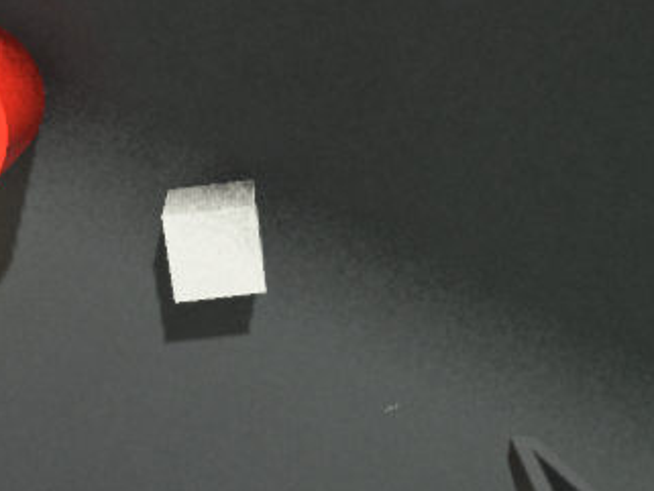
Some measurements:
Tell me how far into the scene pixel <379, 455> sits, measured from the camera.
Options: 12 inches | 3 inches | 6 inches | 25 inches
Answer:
12 inches
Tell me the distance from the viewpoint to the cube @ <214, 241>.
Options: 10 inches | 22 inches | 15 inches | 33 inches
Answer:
10 inches
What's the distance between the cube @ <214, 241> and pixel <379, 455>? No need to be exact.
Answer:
4 inches
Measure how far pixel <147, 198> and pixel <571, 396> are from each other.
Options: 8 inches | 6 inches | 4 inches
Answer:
6 inches
